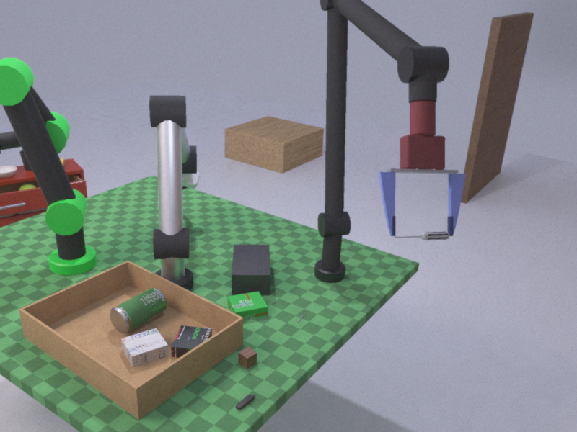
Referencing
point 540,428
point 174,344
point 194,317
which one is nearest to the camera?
point 174,344

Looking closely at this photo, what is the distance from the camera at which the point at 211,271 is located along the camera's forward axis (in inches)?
62.54

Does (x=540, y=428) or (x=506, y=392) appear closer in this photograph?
(x=540, y=428)

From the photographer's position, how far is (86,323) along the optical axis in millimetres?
1332

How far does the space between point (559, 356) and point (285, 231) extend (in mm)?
1344

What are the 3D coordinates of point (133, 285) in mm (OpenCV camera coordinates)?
(-409, 184, 1482)

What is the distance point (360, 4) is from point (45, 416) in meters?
1.649

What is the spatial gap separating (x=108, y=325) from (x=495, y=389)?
4.927 feet

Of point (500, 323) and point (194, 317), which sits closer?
point (194, 317)

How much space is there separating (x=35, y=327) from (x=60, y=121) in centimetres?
56.4

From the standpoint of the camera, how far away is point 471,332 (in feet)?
8.051

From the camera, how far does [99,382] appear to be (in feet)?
3.670

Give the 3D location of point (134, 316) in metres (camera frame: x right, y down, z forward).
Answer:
(-0.353, 0.231, 1.287)

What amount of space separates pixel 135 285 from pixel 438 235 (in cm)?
82.0

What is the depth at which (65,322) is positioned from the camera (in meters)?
1.331

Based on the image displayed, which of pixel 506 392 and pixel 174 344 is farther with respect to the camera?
pixel 506 392

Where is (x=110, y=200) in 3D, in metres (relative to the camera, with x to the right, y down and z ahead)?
(-0.638, -0.056, 2.013)

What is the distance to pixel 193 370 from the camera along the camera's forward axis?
1.164 meters

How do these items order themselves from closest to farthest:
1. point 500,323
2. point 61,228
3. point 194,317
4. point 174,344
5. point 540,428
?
1. point 174,344
2. point 194,317
3. point 61,228
4. point 540,428
5. point 500,323

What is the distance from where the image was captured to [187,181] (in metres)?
1.744

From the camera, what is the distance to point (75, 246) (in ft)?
5.021

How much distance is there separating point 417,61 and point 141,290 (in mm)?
903

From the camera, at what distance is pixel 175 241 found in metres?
1.416
